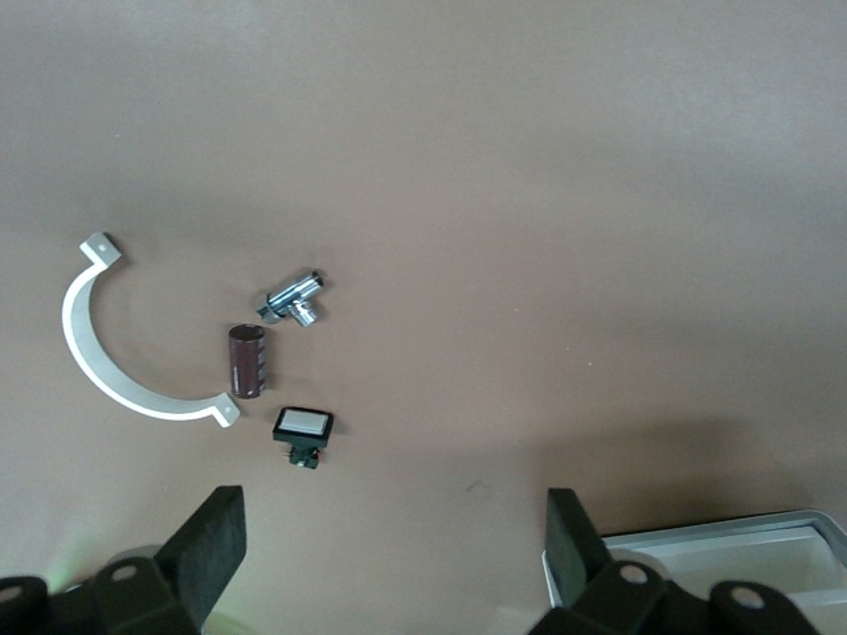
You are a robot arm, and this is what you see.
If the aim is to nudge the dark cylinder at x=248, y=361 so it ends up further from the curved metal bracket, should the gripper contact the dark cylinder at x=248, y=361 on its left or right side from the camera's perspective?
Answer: Left.
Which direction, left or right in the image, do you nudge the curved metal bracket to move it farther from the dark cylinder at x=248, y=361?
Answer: Left.
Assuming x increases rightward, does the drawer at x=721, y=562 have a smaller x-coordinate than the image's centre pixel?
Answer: No.
